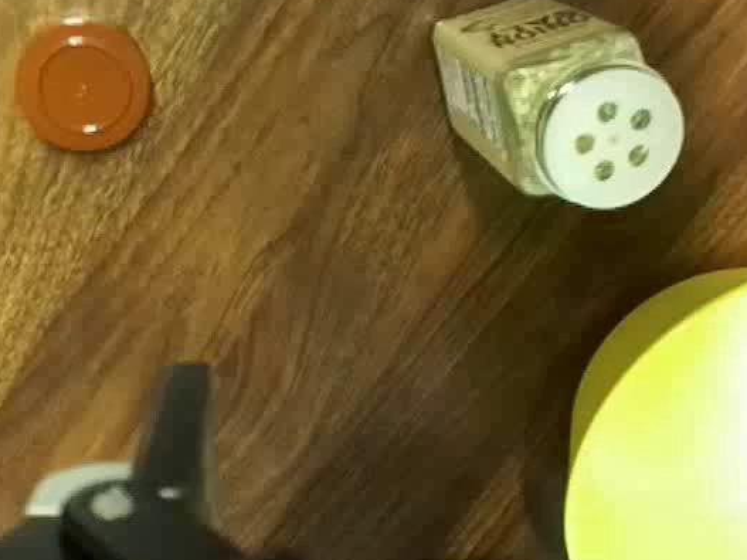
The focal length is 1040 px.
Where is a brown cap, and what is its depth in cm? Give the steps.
Location: (81, 71)
Edges: (16, 85), (150, 85)
Size in the image = 150 - 16 = 134 px
Physical size ≈ 4.5 cm
Depth = focal length × physical size / size in the image = 1040 × 4.5 / 134 = 34.9 cm
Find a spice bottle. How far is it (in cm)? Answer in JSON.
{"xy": [560, 104], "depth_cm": 27.8}
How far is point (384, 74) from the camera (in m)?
0.37
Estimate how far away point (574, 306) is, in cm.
42.2
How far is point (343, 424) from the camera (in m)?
0.43
